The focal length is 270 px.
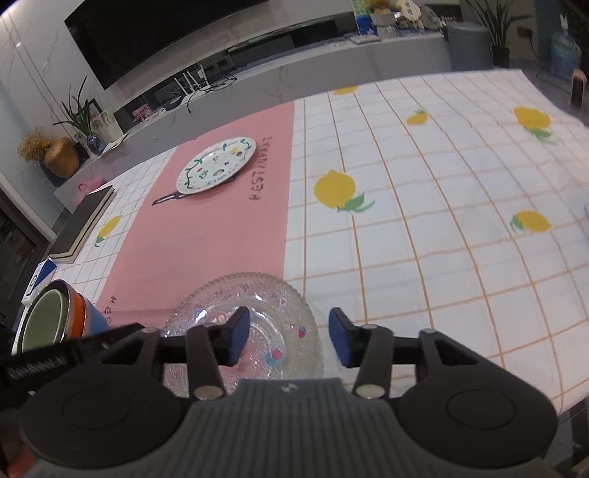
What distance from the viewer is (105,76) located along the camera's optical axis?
1.22 metres

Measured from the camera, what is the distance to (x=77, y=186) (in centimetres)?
170.0

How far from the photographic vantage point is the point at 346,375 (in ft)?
0.55

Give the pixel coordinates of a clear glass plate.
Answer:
[258, 298]

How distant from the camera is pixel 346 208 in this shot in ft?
0.89

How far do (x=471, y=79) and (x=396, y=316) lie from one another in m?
0.50

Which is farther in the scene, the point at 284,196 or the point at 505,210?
the point at 284,196

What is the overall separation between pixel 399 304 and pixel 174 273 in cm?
24.1

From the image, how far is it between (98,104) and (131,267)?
6.356 feet

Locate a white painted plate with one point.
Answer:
[217,164]

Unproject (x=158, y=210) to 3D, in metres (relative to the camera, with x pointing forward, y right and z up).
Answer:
(0.409, -0.212, 0.062)

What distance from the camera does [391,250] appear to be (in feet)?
0.74

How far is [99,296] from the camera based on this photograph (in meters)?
0.33

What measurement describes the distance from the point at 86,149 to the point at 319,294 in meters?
2.39

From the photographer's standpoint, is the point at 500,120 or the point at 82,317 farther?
the point at 500,120

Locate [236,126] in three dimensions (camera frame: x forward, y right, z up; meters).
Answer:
(0.511, -0.108, 0.245)

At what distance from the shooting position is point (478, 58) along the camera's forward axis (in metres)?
0.85

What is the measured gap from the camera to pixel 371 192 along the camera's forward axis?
0.899ft

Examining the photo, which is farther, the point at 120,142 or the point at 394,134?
the point at 120,142

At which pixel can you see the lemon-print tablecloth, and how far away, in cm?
[423, 221], 23.0 cm
